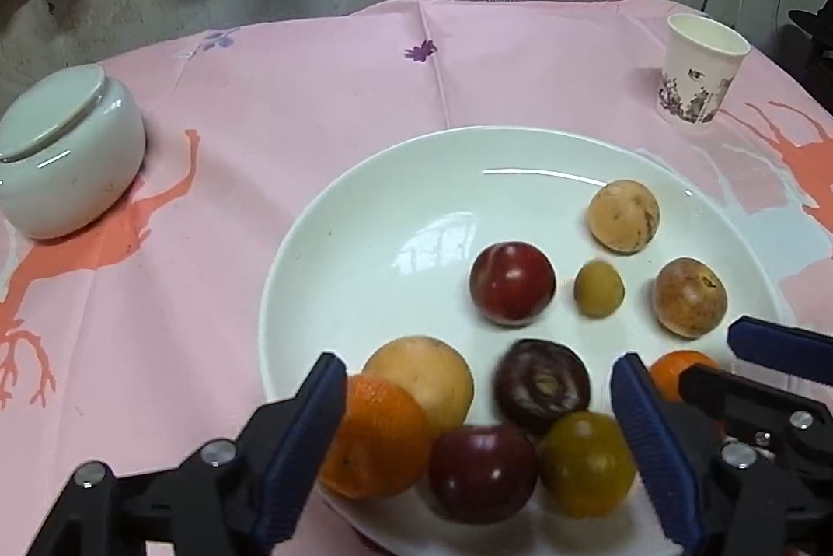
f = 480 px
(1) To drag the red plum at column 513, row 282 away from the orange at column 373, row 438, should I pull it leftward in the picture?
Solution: no
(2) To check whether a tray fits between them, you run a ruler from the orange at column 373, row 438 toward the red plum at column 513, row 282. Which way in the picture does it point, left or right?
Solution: right
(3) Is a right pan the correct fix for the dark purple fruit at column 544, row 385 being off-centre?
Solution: yes
